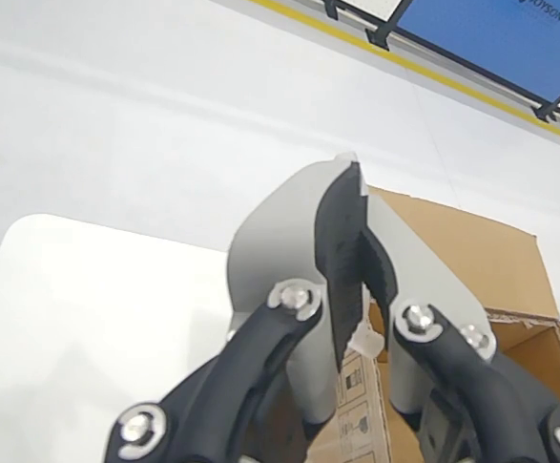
The range from the camera to the spot at pixel [89, 95] is 1.45m.
The distance of the spot at pixel [20, 449] from the spot at pixel [540, 121] is about 3.15m.
Along the camera's viewing axis, the spot at pixel [471, 260] is 0.51m out.
